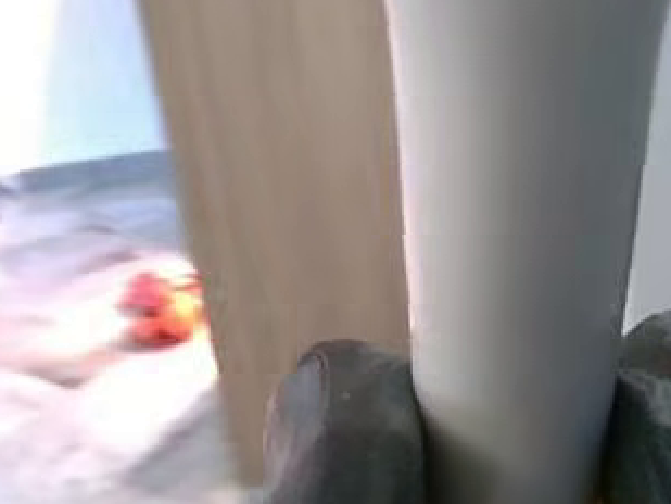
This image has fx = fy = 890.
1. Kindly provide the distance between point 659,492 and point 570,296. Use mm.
18 millimetres
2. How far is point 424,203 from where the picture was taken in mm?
74 millimetres
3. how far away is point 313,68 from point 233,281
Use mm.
323 millimetres
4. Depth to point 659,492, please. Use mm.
67 millimetres
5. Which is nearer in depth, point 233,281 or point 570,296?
point 570,296
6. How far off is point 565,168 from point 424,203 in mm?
12 millimetres
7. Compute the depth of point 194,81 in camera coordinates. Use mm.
1172 millimetres
